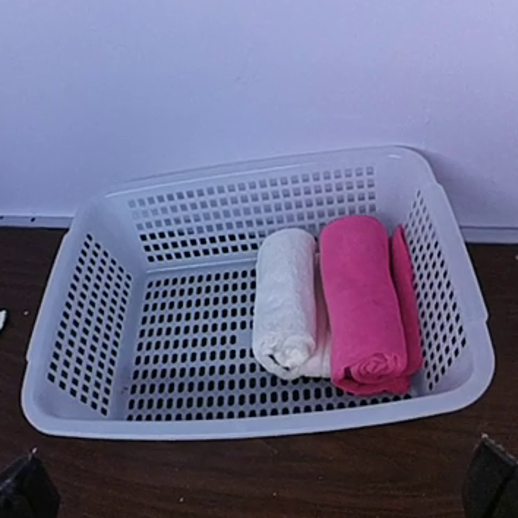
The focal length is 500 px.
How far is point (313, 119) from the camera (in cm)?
47.2
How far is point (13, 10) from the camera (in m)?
0.440
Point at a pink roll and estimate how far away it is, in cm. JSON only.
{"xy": [401, 265], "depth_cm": 43.4}
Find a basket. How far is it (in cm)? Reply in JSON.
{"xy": [138, 354], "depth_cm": 47.0}
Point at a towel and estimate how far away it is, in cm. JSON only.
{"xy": [369, 353], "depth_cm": 35.6}
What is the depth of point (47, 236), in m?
0.631
